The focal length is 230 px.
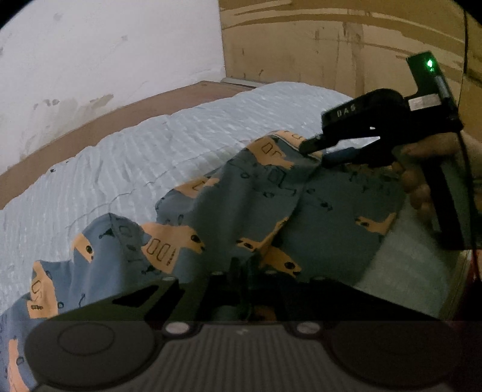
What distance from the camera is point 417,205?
0.171 meters

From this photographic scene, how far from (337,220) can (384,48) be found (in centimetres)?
72.9

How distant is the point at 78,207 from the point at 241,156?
0.266 m

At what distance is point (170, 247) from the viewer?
0.595ft

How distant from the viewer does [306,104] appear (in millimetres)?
500

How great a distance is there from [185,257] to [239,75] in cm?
136.0

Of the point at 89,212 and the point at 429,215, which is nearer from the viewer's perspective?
the point at 429,215

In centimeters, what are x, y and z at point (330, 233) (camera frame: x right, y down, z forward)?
(7.9, 2.3, 19.5)

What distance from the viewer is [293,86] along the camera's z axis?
2.030 ft

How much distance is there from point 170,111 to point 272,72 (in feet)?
1.862

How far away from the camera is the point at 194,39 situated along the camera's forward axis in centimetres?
107.1

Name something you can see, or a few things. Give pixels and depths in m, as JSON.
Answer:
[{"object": "stained white wall", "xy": [105, 61], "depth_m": 0.858}, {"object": "scuffed wooden panel", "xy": [316, 45], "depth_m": 0.705}, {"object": "pale blue quilted bed cover", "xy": [144, 157], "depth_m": 0.359}]

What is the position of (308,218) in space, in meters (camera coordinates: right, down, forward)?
(0.063, 0.010, 0.214)

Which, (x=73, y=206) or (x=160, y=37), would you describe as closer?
(x=73, y=206)

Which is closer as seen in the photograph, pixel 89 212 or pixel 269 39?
pixel 89 212

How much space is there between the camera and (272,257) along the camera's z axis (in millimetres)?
186

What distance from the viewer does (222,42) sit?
117.4cm

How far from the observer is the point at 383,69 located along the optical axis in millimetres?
546
